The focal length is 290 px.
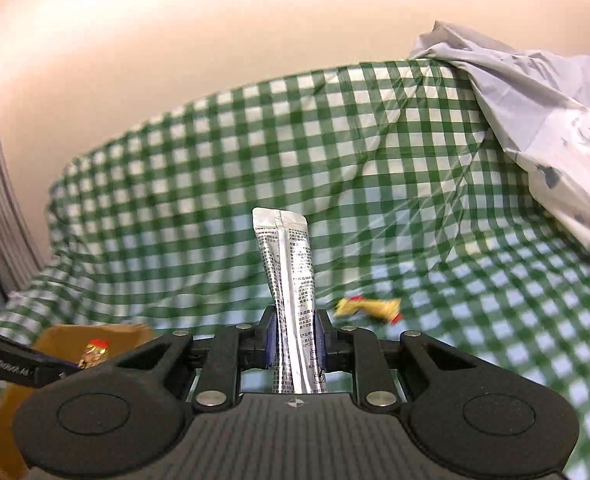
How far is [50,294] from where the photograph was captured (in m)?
0.53

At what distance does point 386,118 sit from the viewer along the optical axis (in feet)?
1.86

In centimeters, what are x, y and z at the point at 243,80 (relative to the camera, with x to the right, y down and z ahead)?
(-13.6, -41.8, 66.7)

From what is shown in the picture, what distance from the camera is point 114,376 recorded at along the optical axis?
0.182 ft

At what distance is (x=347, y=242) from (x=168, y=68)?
2.184 ft

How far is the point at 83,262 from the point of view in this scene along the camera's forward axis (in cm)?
64.6

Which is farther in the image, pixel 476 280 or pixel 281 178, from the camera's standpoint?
pixel 281 178

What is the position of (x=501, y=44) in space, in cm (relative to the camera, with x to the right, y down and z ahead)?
(63.4, -60.9, 56.0)

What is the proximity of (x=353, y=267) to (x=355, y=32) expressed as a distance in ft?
2.03

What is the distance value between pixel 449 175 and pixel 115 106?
0.93 meters

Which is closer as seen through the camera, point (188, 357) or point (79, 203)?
point (188, 357)

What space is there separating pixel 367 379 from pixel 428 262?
0.56 metres

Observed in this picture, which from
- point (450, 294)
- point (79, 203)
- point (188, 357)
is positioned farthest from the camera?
point (79, 203)

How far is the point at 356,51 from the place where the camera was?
642 mm

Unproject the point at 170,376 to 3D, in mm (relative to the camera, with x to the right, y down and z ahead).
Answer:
(-33, 36, 65)

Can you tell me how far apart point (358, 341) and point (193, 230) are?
0.59m

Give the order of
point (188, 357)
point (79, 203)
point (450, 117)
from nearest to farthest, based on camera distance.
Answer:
1. point (188, 357)
2. point (450, 117)
3. point (79, 203)

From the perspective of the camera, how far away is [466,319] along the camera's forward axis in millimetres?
402

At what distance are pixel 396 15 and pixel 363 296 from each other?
76.1 cm

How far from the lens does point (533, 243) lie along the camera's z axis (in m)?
0.50

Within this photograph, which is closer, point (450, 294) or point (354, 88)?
point (450, 294)

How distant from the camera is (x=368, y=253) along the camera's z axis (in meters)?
0.58

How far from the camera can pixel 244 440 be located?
1.70 inches
